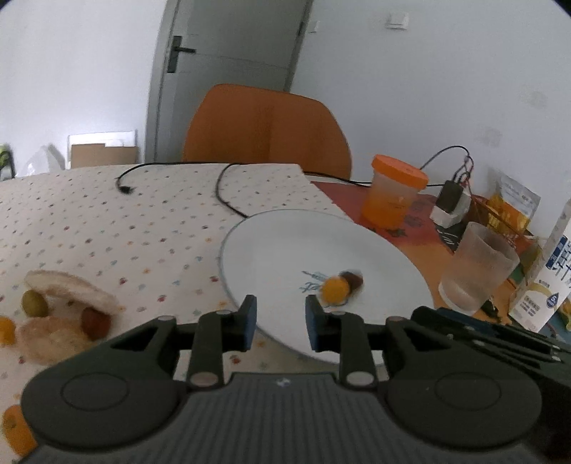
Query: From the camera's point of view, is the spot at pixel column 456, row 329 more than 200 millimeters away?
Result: No
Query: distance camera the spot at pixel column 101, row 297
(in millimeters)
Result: 160
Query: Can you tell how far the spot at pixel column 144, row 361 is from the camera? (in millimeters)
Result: 61
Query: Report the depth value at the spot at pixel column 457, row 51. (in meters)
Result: 0.571
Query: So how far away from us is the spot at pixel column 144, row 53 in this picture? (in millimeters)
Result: 1078
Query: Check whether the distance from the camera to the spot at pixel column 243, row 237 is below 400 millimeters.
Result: Yes
